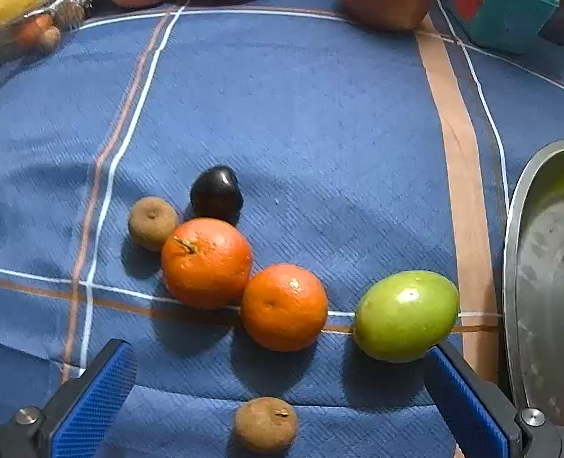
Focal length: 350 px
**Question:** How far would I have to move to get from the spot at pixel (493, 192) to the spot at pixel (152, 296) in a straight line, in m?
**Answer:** 0.207 m.

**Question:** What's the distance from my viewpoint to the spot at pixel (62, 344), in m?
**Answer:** 0.147 m.

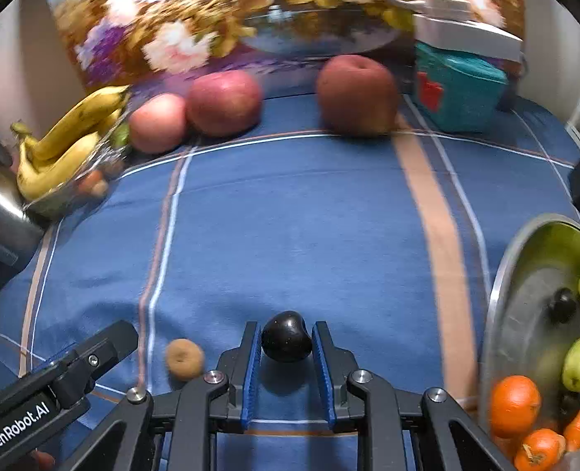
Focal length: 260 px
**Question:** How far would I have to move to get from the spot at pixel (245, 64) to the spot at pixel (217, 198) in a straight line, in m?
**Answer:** 0.170 m.

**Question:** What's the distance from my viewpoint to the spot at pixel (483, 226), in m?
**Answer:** 0.152 m.

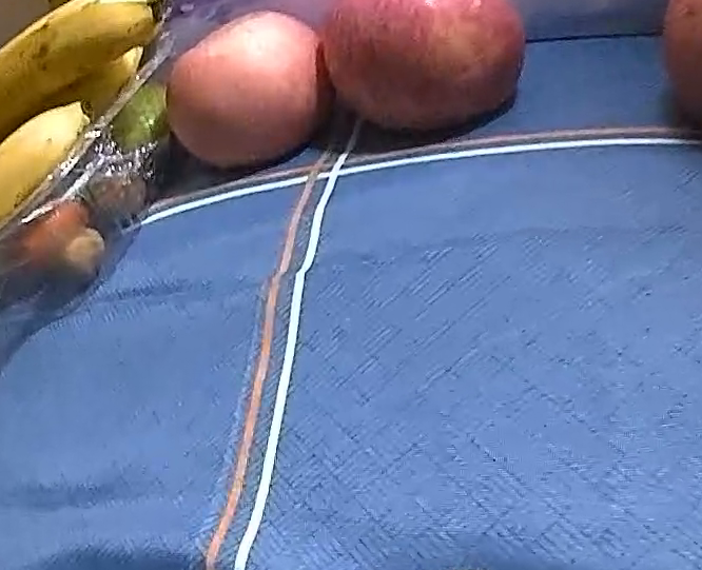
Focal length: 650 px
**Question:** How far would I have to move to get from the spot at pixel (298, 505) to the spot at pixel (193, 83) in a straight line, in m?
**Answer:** 0.179 m.

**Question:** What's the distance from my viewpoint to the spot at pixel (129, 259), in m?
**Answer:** 0.278 m.

